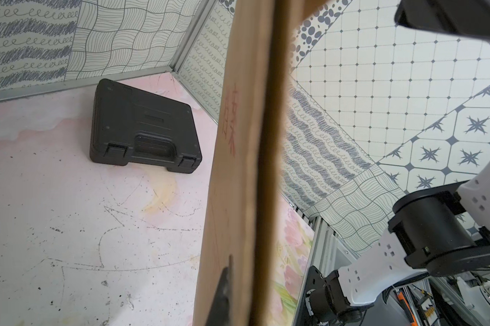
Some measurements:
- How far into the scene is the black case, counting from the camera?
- Looks like 527 mm.
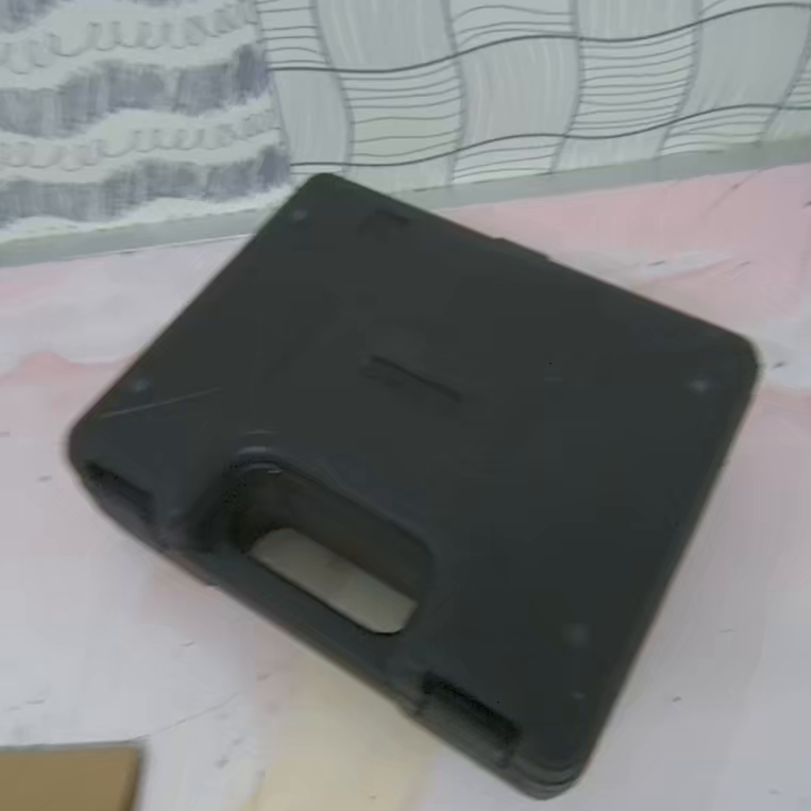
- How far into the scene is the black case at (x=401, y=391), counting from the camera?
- Looks like 285 mm.
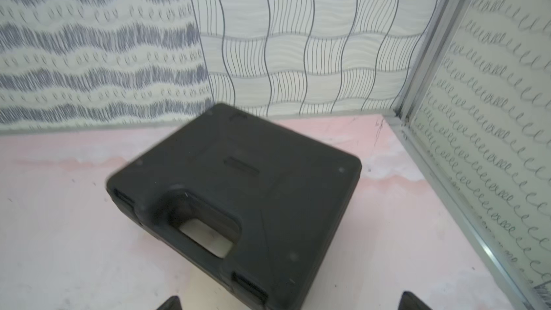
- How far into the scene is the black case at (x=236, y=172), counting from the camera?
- Looks like 241 mm.
